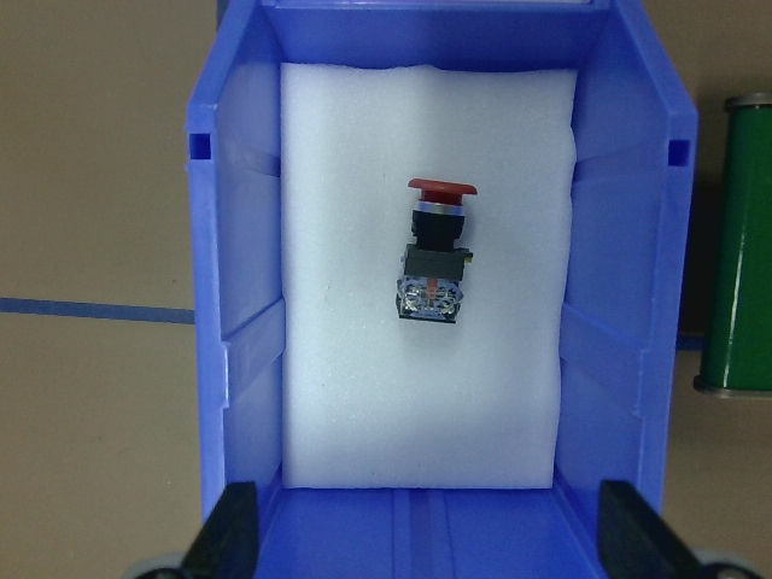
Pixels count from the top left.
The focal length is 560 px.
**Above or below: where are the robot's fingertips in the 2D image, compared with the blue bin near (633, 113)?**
below

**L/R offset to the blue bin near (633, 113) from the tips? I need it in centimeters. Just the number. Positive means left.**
-9.6

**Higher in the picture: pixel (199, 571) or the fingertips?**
the fingertips

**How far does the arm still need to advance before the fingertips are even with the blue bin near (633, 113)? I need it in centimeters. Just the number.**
10.4

